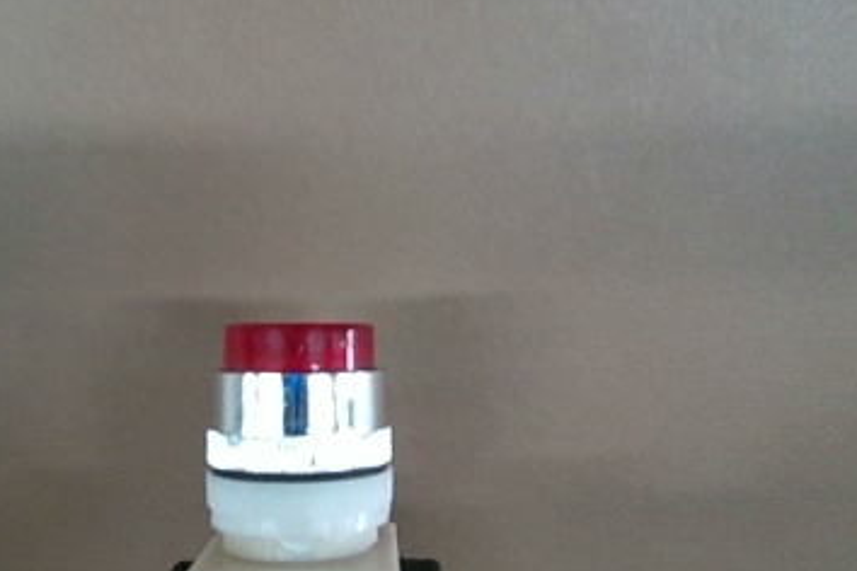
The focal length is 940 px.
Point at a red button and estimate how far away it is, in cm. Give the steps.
Position in the image: (252, 347)
Endpoints: (226, 347), (374, 347)
Size in the image = 374 - 226 = 148 px
Actual size: about 2.3 cm
Distance = focal length * actual size / size in the image = 940 * 2.3 / 148 = 14.6 cm
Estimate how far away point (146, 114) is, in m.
0.172
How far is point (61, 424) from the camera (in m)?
0.181
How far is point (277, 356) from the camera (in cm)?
13.5
